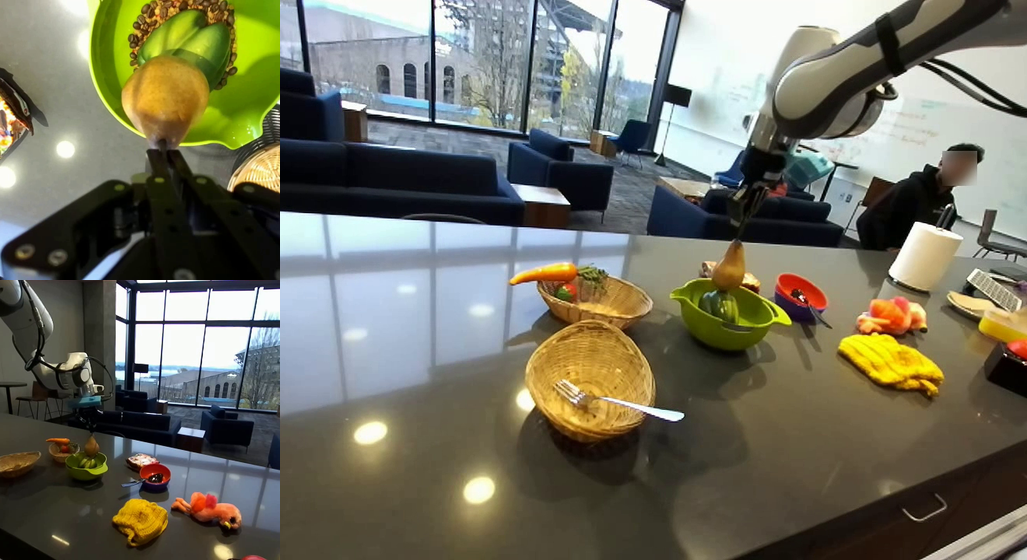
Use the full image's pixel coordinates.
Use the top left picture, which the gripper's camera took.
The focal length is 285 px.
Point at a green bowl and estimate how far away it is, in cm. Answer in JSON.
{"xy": [271, 43], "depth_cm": 27.6}
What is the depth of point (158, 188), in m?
0.121
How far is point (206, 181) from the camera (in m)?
0.127
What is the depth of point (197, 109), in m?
0.180
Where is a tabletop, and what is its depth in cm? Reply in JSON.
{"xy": [90, 171], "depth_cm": 43.9}
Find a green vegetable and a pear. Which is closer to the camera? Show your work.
Green vegetable: at (207, 46), depth ≈ 28.2 cm
Pear: at (166, 95), depth ≈ 17.1 cm
Depths: 17.1 < 28.2
Closer: pear
